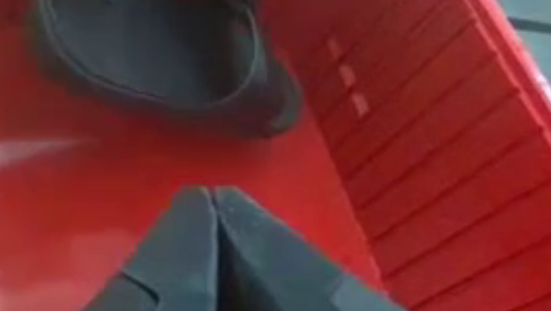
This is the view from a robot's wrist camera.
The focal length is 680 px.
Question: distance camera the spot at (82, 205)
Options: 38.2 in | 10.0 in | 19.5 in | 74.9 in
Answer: 19.5 in

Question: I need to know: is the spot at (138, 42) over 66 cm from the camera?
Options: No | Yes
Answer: No

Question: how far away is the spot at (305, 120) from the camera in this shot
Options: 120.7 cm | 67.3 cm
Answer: 67.3 cm

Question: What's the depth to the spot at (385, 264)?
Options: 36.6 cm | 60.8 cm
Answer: 60.8 cm

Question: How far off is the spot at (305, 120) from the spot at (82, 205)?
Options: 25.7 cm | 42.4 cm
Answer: 25.7 cm

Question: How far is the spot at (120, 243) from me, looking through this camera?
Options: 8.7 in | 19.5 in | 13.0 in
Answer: 19.5 in

